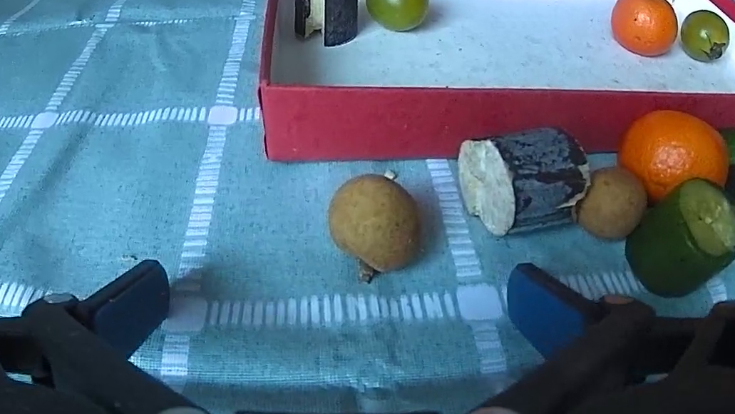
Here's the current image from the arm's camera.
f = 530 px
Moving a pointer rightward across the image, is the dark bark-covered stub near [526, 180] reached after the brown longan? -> yes
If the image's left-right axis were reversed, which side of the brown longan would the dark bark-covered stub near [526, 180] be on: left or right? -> left
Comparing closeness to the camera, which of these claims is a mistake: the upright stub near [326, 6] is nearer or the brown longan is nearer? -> the upright stub is nearer
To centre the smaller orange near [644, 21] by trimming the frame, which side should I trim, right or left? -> left
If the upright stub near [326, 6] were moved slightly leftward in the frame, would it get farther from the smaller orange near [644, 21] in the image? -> yes
